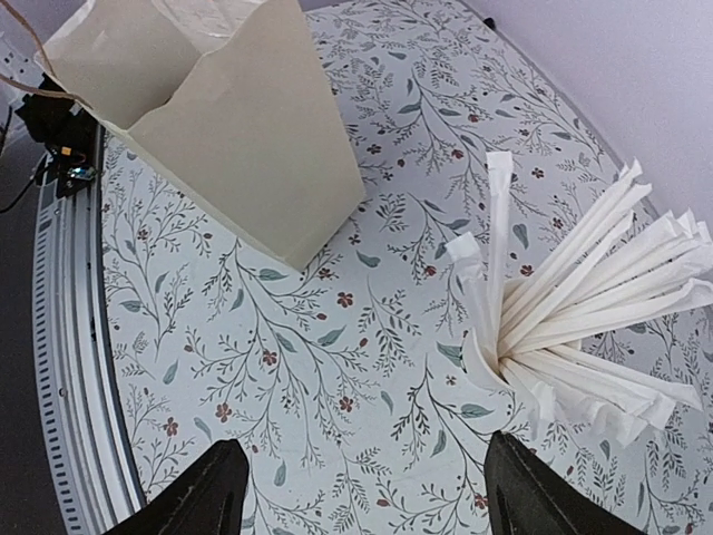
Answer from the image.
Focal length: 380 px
### How far to go forward till I'm level with the paper bag at (238, 123)? Report lengths in m. Use a full sentence.
Along the gripper's pointing direction, the paper bag at (238, 123) lies ahead of the fingertips by 0.165 m.

### If the jaws kept going straight ahead, would they pass within 0.04 m of the paper bag at (238, 123)?
no

